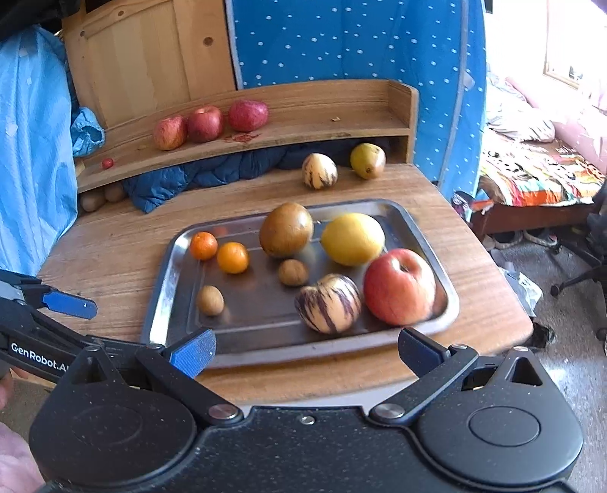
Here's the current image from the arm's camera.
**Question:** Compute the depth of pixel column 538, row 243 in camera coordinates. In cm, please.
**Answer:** 127.0 cm

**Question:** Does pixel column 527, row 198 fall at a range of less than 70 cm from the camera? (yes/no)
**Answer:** no

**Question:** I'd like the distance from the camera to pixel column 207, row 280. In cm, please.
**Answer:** 30.2 cm

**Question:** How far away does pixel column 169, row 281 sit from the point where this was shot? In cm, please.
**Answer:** 29.4 cm

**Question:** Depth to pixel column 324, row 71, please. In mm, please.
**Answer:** 441 mm

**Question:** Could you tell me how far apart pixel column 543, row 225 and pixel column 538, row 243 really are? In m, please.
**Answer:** 0.201 m

